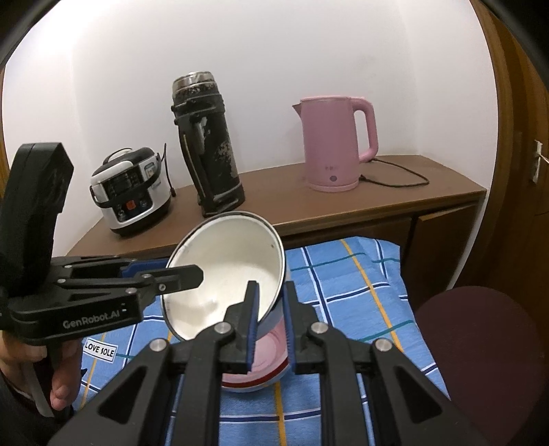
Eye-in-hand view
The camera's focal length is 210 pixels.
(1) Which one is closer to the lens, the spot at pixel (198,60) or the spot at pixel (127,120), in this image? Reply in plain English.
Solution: Of the spot at pixel (198,60) and the spot at pixel (127,120), the camera is closer to the spot at pixel (198,60).
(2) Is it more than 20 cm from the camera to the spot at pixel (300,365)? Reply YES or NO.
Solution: NO
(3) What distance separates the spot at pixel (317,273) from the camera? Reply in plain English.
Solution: From where the picture was taken, the spot at pixel (317,273) is about 33.9 cm away.
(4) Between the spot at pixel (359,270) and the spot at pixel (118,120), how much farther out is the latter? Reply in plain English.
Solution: Depth-wise, the spot at pixel (118,120) exceeds the spot at pixel (359,270) by 24.1 cm.
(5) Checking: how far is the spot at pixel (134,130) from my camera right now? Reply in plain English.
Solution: Along the camera's viewing axis, the spot at pixel (134,130) is 59.9 cm out.
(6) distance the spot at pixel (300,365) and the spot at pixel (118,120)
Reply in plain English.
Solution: The 3D distance between the spot at pixel (300,365) and the spot at pixel (118,120) comes to 90.9 cm.
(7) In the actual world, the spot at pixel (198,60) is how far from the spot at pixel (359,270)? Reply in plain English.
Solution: The distance separating the spot at pixel (198,60) and the spot at pixel (359,270) is roughly 77.2 cm.
